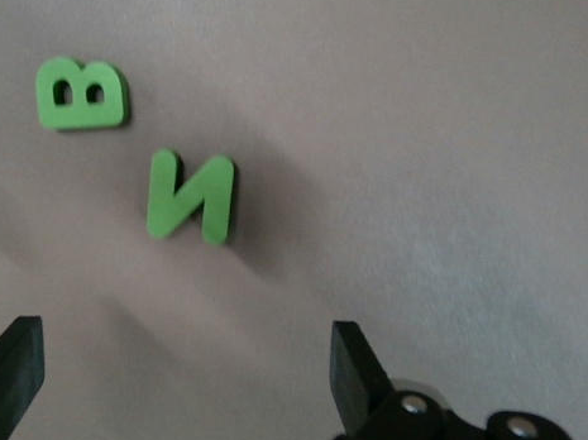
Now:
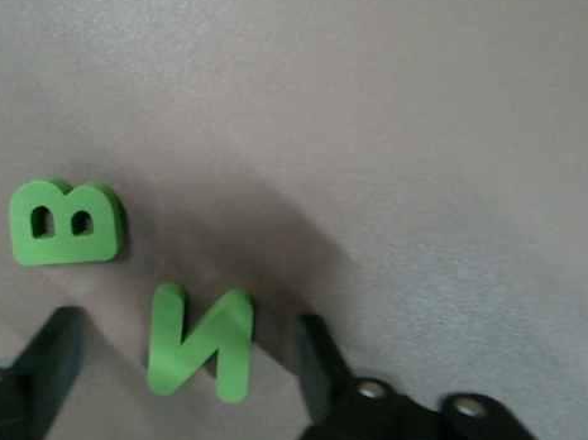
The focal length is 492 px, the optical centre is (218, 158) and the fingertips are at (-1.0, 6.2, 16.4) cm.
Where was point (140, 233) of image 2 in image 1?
[143, 106]
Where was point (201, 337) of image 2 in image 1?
[191, 190]
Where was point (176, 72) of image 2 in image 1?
out of view
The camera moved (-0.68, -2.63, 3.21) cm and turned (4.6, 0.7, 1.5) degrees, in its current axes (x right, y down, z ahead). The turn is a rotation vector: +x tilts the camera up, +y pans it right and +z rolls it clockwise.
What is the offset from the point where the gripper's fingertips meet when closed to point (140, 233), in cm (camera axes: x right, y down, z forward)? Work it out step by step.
Match in image 1: (143, 106)
Lens distortion: small
Without the rotation = (143, 106) rotated by (-4.6, -0.7, -1.5) degrees = (136, 148)
Shift in y = 148 − 233 = -85 px
Pixels from centre = 148 − 158 = -10 px
Depth = (focal length × move down − pixels from centre × move ahead) ÷ shift = (492 × (-2.63) − (-10) × 3.21) ÷ (-85) = (-1293.96 − (-32.1)) ÷ (-85) = -1261.86 ÷ (-85) = 14.8 cm
Right of the camera = (x − centre x) × depth ÷ focal length = (140 − 218) × 14.8 ÷ 492 = -2.3 cm
Down from the camera = (y − centre y) × depth ÷ focal length = (233 − 158) × 14.8 ÷ 492 = 2.3 cm
Offset = (right, down, depth) − fingertips = (-2.3, 2.3, 14.8) − (-1.0, 6.2, 16.4) = (-1.3, -3.9, -1.6) cm
Between the fingers? no
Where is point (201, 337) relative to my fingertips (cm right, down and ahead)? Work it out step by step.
Match in image 1: (191, 190)
Lens distortion: small
Without the rotation = (191, 190) rotated by (-4.6, -0.7, -1.5) degrees = (186, 231)
Shift in y = 231 − 337 = -106 px
Pixels from centre = 231 − 158 = 73 px
Depth = (focal length × move down − pixels from centre × move ahead) ÷ shift = (492 × (-2.63) − 73 × 3.21) ÷ (-106) = (-1293.96 − 234.33) ÷ (-106) = -1528.29 ÷ (-106) = 14.4 cm
Right of the camera = (x − centre x) × depth ÷ focal length = (201 − 218) × 14.4 ÷ 492 = -0.5 cm
Down from the camera = (y − centre y) × depth ÷ focal length = (337 − 158) × 14.4 ÷ 492 = 5.2 cm
Offset = (right, down, depth) − fingertips = (-0.5, 5.2, 14.4) − (-1.0, 6.2, 16.4) = (0.5, -1.0, -2.0) cm
Between the fingers? maybe
